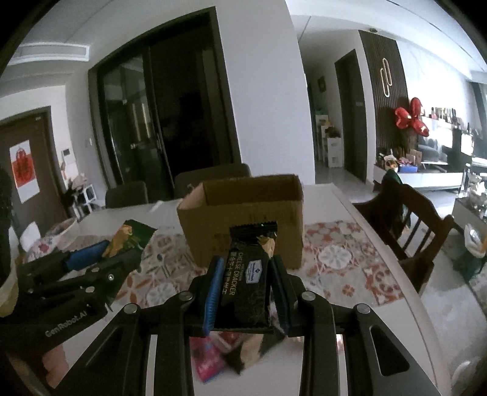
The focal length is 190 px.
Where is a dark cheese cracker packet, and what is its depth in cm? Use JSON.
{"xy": [248, 274], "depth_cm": 10.2}
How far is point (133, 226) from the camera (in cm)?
15.6
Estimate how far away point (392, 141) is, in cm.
181.8
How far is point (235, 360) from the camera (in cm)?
19.0
